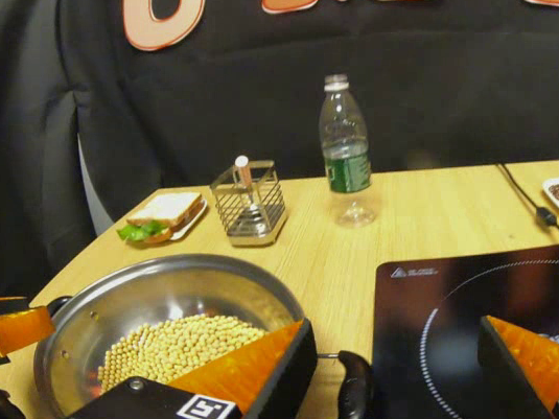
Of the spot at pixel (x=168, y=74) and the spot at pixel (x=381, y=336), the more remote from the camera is the spot at pixel (x=168, y=74).
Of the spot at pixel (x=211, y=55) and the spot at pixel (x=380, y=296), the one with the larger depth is the spot at pixel (x=211, y=55).
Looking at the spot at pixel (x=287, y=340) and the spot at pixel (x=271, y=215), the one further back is the spot at pixel (x=271, y=215).
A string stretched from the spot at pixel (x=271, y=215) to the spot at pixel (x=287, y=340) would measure 35 cm.
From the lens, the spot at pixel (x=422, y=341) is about 20 cm away.
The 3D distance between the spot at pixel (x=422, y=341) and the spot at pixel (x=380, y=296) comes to 6 cm.
